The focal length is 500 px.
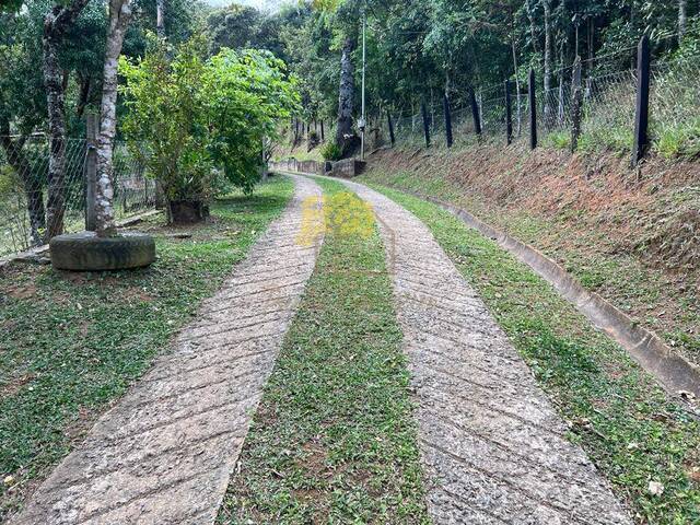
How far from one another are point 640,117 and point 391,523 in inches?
236

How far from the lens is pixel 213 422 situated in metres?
2.58

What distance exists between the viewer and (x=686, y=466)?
91.7 inches

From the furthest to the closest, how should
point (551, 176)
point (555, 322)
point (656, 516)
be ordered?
1. point (551, 176)
2. point (555, 322)
3. point (656, 516)

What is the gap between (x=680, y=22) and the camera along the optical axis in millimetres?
8156

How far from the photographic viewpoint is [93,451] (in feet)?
7.88

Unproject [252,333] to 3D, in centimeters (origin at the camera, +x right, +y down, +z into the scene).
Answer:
(-72, 52, 370)

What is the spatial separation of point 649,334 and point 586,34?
10.3m

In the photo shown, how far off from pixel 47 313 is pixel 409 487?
310 centimetres

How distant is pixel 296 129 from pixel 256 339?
143ft

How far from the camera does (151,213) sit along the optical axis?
28.0 ft

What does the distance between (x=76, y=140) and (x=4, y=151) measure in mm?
1067

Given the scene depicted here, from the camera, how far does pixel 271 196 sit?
40.3 ft

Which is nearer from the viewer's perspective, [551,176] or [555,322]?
[555,322]

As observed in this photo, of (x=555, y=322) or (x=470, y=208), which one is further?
(x=470, y=208)

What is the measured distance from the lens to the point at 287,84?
34.0 ft

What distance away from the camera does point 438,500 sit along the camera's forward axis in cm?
206

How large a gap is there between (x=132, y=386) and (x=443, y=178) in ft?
38.3

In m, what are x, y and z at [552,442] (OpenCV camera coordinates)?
(1.00, 0.89, 2.48)

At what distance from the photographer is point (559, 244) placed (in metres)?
5.93

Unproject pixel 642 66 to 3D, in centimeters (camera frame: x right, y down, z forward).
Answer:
(351, -236, 605)

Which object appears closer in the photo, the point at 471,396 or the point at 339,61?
the point at 471,396

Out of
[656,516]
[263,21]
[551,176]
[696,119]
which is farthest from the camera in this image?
[263,21]
